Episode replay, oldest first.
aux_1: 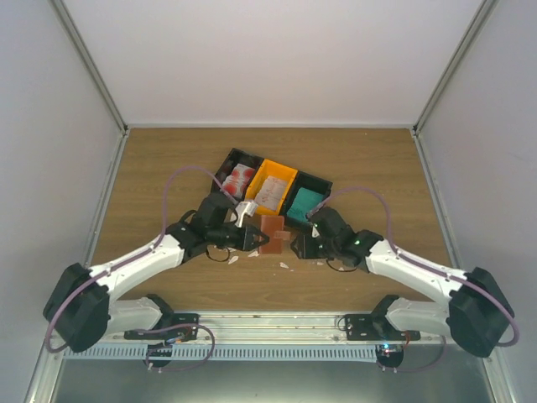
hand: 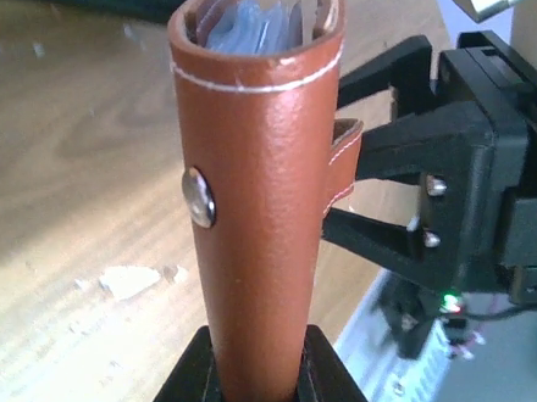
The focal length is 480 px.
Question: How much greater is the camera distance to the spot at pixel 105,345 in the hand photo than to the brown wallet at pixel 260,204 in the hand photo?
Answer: About 15.8 cm further away.

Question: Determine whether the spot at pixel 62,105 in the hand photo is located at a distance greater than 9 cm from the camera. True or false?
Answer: true

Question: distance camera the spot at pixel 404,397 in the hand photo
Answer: Around 39.0 cm.

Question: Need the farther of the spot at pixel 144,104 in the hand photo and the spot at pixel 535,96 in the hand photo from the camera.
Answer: That would be the spot at pixel 144,104 in the hand photo.

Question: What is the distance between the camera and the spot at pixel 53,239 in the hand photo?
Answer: It's roughly 19.9 cm from the lens.

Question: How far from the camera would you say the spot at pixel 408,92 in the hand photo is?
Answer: Around 20.2 cm.

